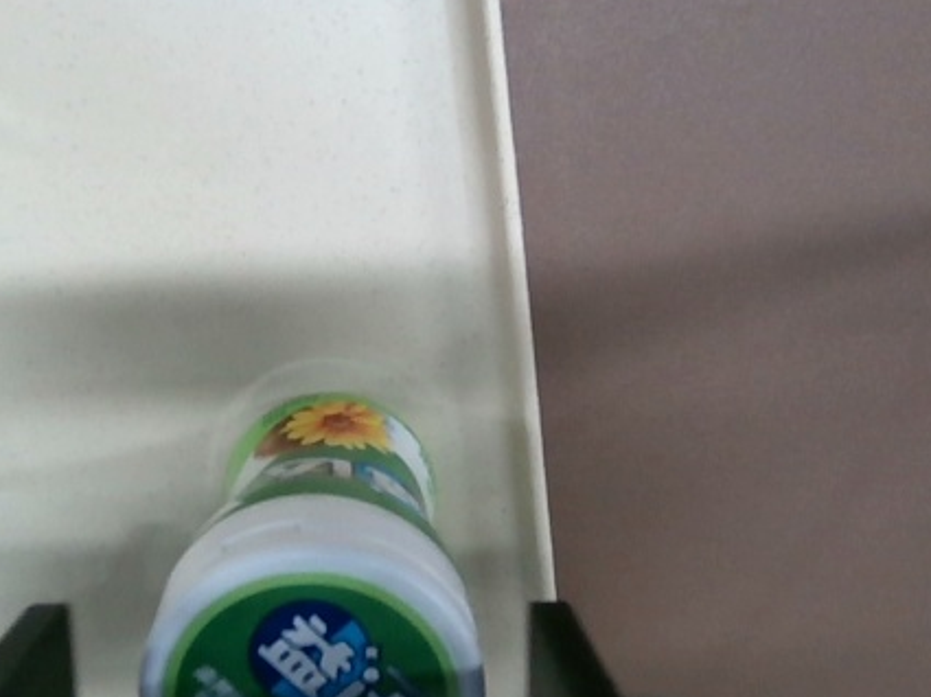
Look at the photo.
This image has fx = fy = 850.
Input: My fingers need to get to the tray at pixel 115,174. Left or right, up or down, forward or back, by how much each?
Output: Left: 0.047 meters / up: 0.083 meters / forward: 0.050 meters.
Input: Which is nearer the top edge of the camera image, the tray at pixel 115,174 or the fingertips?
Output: The tray at pixel 115,174.
